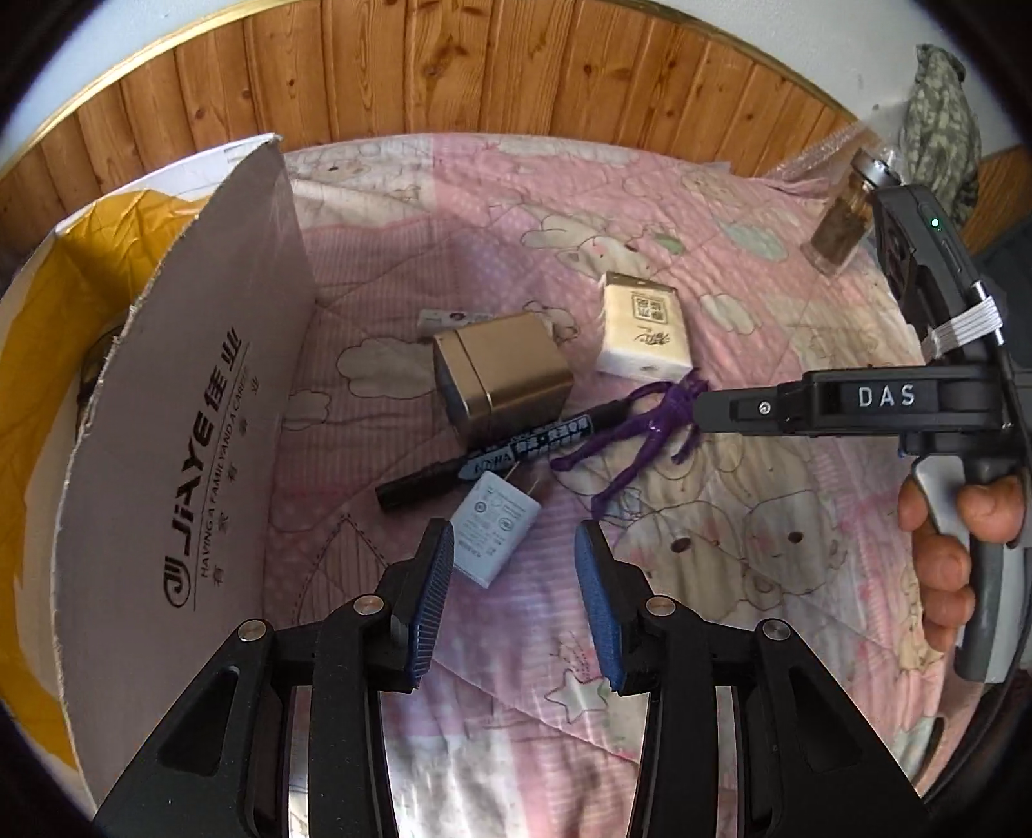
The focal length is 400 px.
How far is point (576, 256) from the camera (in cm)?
28.2
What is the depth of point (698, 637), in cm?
6.5
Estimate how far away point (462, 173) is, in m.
0.331
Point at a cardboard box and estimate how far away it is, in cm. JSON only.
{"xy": [188, 452], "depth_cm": 10.0}
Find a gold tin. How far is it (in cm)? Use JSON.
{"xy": [504, 381], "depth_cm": 16.8}
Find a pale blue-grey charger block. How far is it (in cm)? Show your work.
Position in the image: (494, 529)
Edges: (457, 571), (516, 487)
Span in pixels = √((516 − 457)² + (571 − 487)²) = 103 px
Physical span ≈ 4.4 cm
Depth = focal length × physical span ÷ span in pixels = 400 × 4.4 ÷ 103 = 17.1 cm
